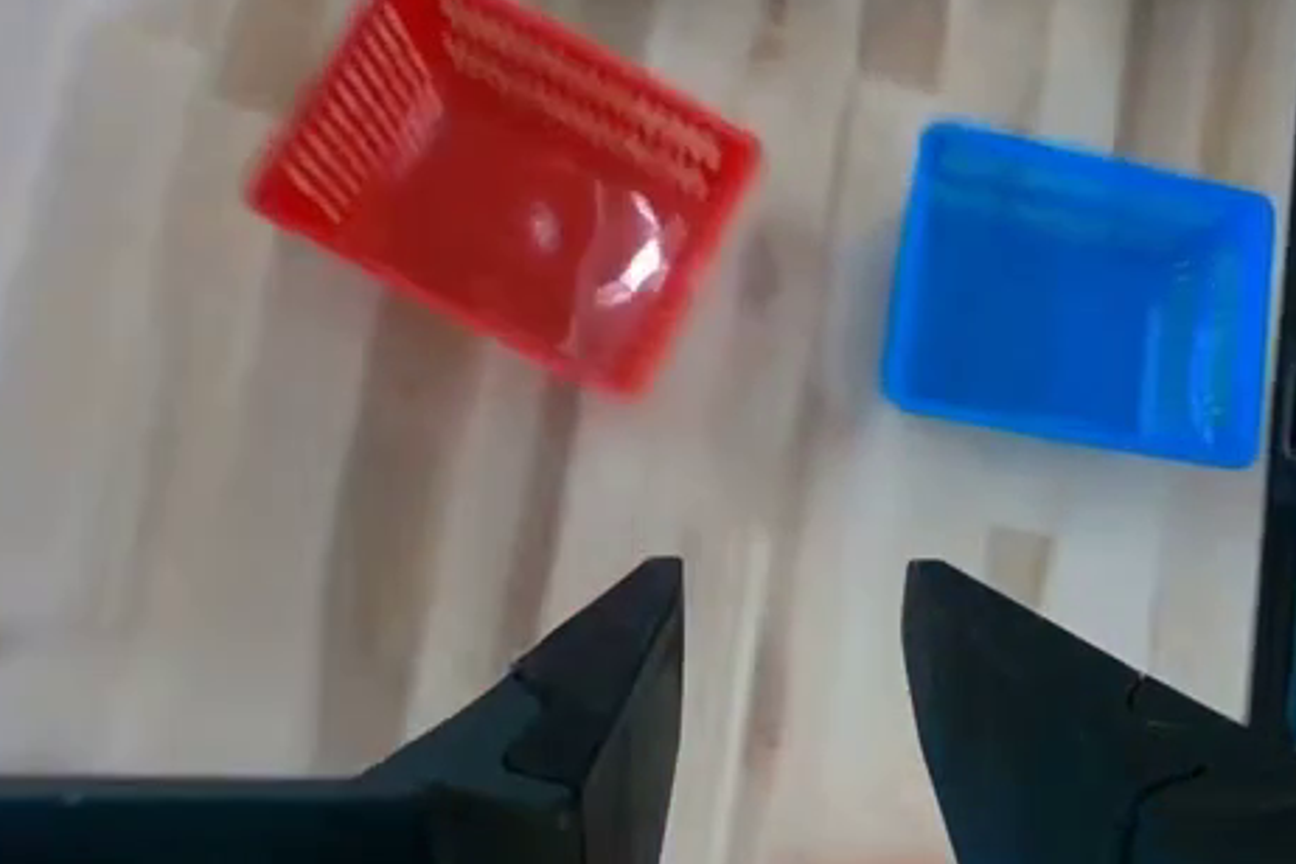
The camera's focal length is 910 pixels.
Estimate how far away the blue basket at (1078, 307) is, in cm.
38.1
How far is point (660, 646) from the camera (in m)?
0.08
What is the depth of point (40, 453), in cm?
34.5
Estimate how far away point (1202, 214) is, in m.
0.39
